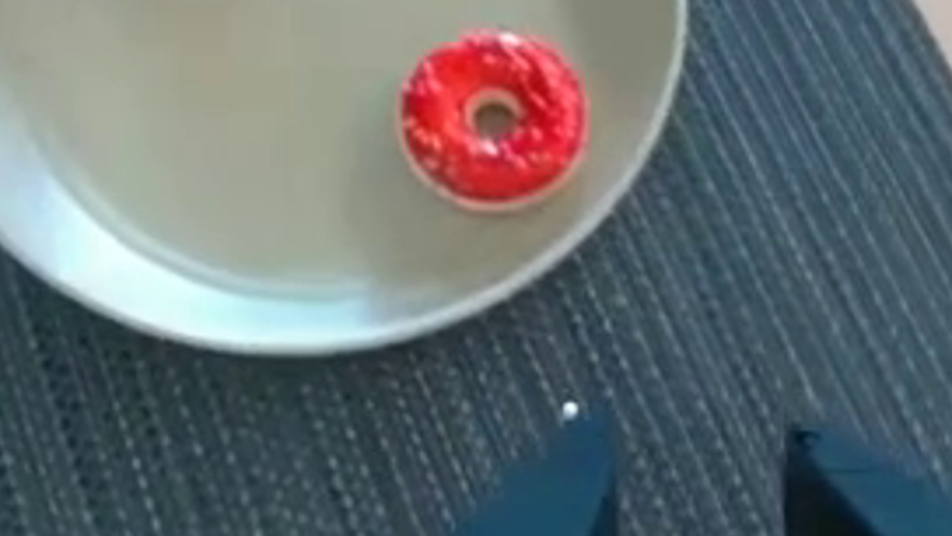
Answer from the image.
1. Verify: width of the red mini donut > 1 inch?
Yes.
